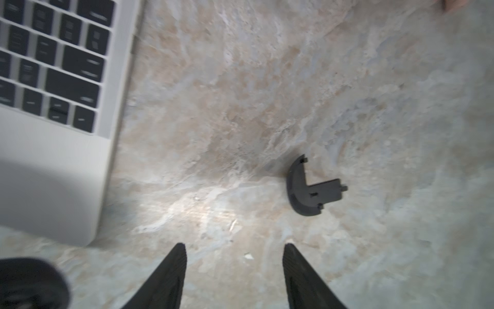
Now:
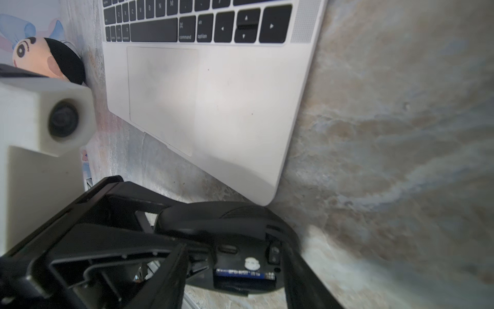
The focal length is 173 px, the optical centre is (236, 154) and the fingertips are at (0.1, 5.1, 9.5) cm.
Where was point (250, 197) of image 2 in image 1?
[72, 242]
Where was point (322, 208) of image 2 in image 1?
[131, 235]
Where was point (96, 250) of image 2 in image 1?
out of view
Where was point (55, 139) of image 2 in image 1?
out of view
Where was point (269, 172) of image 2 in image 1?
[89, 218]
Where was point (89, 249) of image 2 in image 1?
out of view
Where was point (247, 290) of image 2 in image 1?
out of view
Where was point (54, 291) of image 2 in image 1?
out of view
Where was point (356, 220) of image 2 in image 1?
[149, 237]
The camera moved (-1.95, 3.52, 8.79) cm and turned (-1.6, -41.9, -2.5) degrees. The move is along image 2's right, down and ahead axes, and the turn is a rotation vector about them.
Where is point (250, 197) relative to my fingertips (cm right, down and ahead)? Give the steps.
Same point in image 1: (72, 242)
Lens distortion: small
Corrected for the turn = (72, 242) rotated by (1.6, 41.9, 2.5) degrees = (230, 210)
Shift in x = 230 - 250 = -20 px
Pixels from centre = 230 - 236 = -6 px
Depth = (focal length × move right - pixels from centre × move ahead) / shift = (173 × (-1.95) - (-6) × 8.79) / (-20) = (-337.35 - (-52.74)) / (-20) = -284.61 / (-20) = 14.2 cm
Right of the camera ≈ 1.1 cm
Down from the camera ≈ 3.3 cm
From the fingertips = (right, down, depth) - fingertips = (1.1, 3.3, 14.2) - (0.1, 5.1, 9.5) = (1.0, -1.8, 4.7) cm
Is that point where the fingertips would close? no
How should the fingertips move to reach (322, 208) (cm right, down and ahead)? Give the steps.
Same point in image 1: (131, 235)
Lens distortion: small
Corrected for the turn = (131, 235) rotated by (1.6, 41.9, 2.5) degrees = (266, 217)
Shift in x = 266 - 322 = -56 px
Pixels from centre = 266 - 236 = 30 px
Depth = (focal length × move right - pixels from centre × move ahead) / shift = (173 × (-1.95) - 30 × 8.79) / (-56) = (-337.35 - 263.7) / (-56) = -601.05 / (-56) = 10.7 cm
Right of the camera ≈ 5.4 cm
Down from the camera ≈ 3.1 cm
From the fingertips = (right, down, depth) - fingertips = (5.4, 3.1, 10.7) - (0.1, 5.1, 9.5) = (5.3, -2.0, 1.2) cm
Is that point where the fingertips would close? no
